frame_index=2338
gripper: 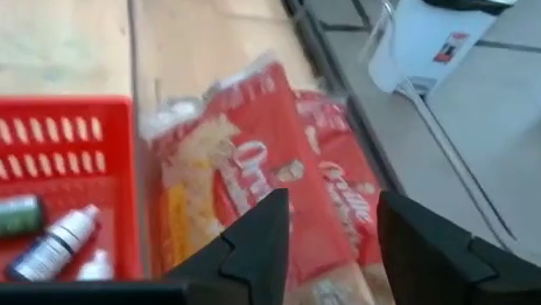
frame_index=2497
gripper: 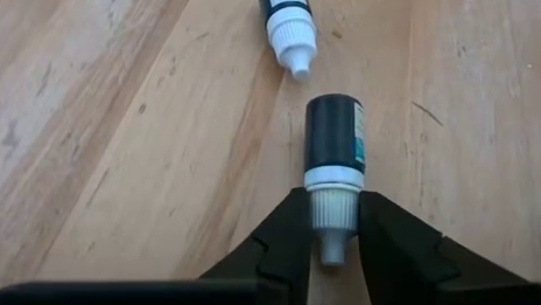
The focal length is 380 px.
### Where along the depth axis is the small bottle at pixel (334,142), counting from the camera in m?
The small bottle at pixel (334,142) appears at a camera distance of 0.11m.

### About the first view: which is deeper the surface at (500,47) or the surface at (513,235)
Between the surface at (500,47) and the surface at (513,235), the more distant from the lens is the surface at (500,47).

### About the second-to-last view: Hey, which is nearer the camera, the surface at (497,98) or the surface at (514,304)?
In the comparison between the surface at (497,98) and the surface at (514,304), the closer to the camera is the surface at (514,304).

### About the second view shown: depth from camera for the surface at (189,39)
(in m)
The surface at (189,39) has a depth from the camera of 0.15m.

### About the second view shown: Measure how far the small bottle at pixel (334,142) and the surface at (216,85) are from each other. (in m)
From the small bottle at pixel (334,142) to the surface at (216,85) it is 0.05m.

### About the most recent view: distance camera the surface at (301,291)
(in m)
The distance from the camera to the surface at (301,291) comes out to 0.07m.

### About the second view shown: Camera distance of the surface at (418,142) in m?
The camera sees the surface at (418,142) at a depth of 0.13m.

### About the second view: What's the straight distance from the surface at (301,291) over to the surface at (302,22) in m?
As the crow flies, the surface at (301,291) to the surface at (302,22) is 0.09m.

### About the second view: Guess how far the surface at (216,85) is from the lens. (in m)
The surface at (216,85) has a depth from the camera of 0.14m.

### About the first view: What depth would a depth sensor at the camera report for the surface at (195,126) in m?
The depth of the surface at (195,126) is 0.23m.

